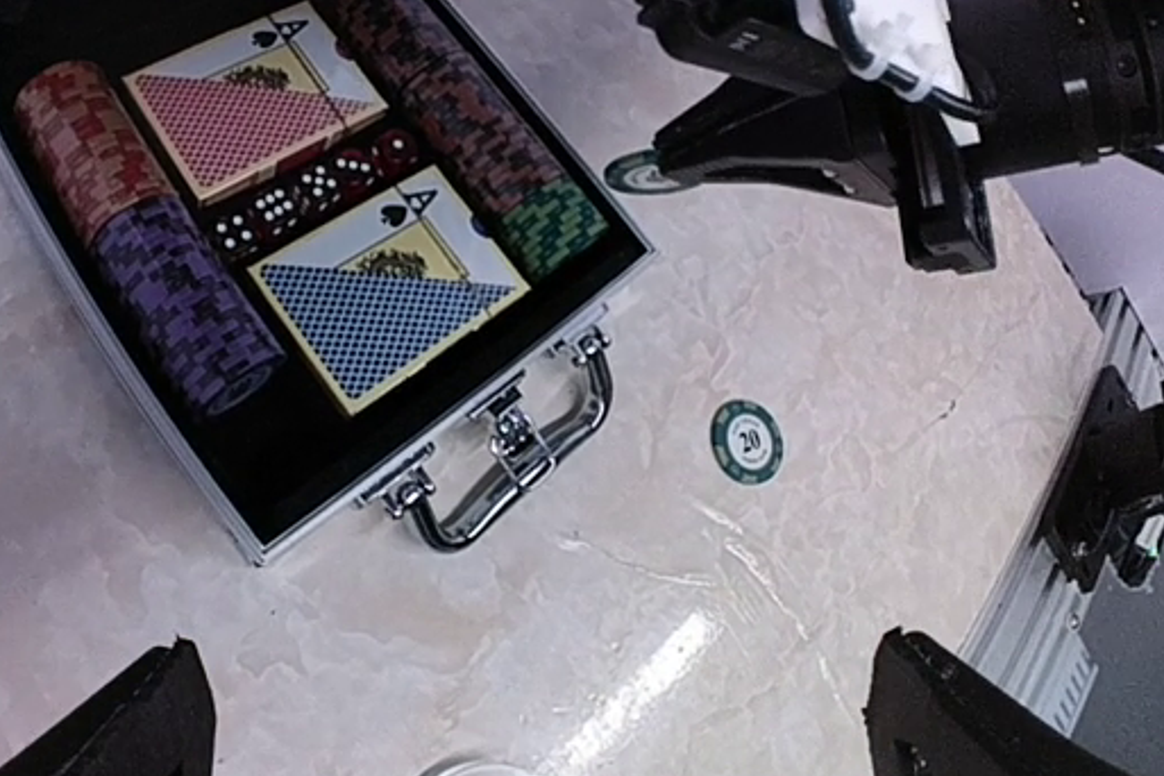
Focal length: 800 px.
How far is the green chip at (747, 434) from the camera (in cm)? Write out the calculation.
True size: about 3.8 cm
Opposite edges: (747, 402), (747, 484)
Apparent size = 484 - 402 = 82 px
Depth = focal length * true size / apparent size = 800 * 3.8 / 82 = 37.1 cm
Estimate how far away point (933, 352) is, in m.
0.440
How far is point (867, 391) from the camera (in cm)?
40.3
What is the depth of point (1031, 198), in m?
0.621
